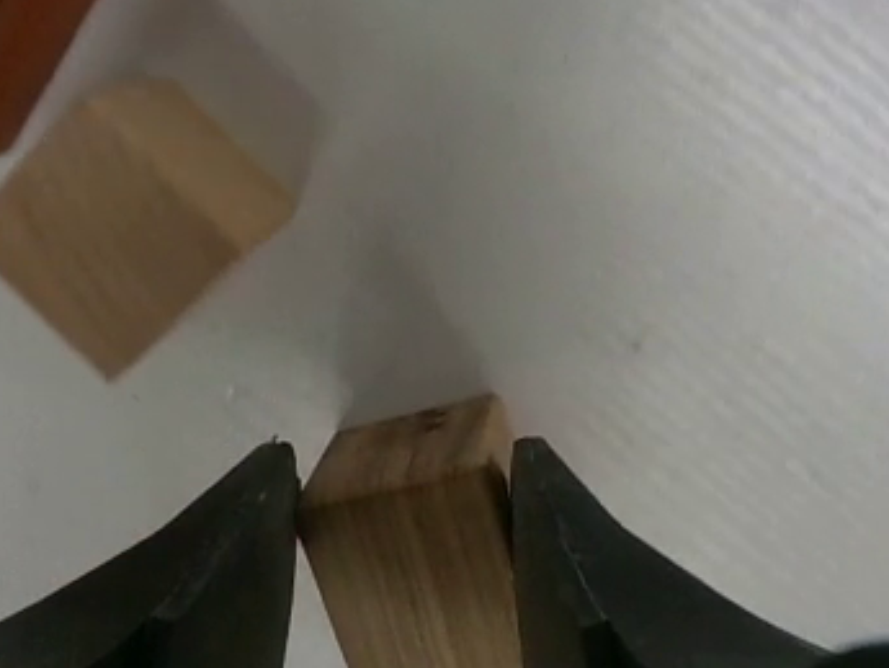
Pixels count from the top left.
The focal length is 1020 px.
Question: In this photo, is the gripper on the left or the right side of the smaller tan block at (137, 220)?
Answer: right

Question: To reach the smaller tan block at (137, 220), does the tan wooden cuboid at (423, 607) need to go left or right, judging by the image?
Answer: left

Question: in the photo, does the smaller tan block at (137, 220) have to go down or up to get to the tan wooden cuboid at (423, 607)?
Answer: down

